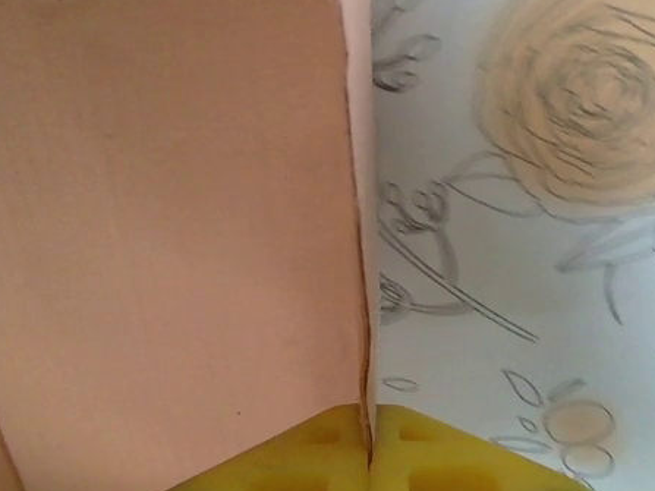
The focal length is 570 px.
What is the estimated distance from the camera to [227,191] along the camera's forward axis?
0.101 m

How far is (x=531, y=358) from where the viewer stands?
0.107 m

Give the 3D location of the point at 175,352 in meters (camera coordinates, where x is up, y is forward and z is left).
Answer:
(-0.022, 0.120, 0.031)

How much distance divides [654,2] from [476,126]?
3.0cm

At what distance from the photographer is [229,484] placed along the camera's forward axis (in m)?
0.070

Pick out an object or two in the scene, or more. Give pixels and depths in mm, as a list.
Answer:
- salmon-pink open paper box (138, 204): 106 mm

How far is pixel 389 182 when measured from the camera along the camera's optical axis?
9.8 centimetres

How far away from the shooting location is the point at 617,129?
84 millimetres

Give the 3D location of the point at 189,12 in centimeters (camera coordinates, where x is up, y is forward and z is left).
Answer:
(3.6, 8.8, 2.1)

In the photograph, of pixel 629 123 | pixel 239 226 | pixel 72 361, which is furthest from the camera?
pixel 72 361

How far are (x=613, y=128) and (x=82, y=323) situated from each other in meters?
0.107

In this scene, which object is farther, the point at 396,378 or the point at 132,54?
the point at 396,378

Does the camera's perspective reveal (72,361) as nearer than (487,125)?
No

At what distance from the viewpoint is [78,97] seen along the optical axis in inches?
3.87

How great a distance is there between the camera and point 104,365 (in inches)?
4.99

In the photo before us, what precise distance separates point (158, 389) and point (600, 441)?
9.2 cm

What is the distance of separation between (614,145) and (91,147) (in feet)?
0.288

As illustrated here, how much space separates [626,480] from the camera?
0.375 ft
